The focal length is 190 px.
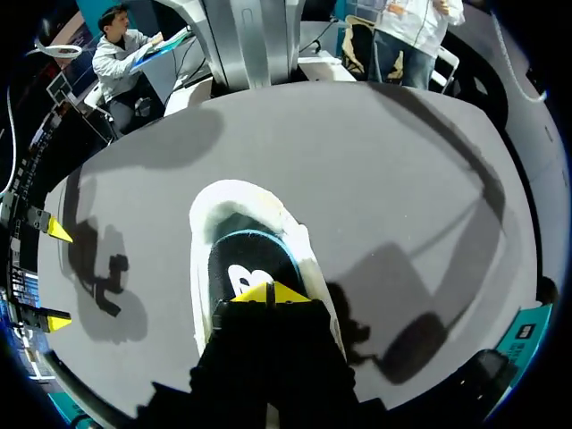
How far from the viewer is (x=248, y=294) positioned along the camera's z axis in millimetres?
92

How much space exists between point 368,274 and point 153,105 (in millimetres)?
1588

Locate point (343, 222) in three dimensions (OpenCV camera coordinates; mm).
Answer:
(69, 9, 197)

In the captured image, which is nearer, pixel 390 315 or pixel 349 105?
pixel 390 315

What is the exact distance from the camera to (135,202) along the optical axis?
0.221 metres

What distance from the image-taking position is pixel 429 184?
20.6 centimetres

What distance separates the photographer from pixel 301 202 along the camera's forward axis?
8.14 inches

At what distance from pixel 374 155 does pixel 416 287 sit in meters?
0.176

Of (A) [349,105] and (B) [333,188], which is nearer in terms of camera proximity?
(B) [333,188]

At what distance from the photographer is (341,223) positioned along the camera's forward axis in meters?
0.196

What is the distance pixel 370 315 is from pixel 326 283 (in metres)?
0.063

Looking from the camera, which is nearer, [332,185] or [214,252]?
[214,252]

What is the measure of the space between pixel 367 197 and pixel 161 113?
5.167 feet

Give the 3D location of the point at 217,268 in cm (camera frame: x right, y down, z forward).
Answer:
(-3.8, 3.3, 10.8)

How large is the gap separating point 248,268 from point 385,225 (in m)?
0.164

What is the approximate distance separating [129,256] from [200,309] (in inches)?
7.23

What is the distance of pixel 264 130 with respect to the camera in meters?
0.246

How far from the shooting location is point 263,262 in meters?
0.106

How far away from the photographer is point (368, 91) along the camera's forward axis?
0.274m

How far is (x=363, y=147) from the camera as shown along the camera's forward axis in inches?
9.00

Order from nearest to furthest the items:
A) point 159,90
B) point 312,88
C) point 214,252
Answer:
1. point 214,252
2. point 312,88
3. point 159,90

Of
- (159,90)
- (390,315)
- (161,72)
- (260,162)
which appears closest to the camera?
(390,315)

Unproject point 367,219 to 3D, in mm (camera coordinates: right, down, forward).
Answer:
(98, 6, 196)
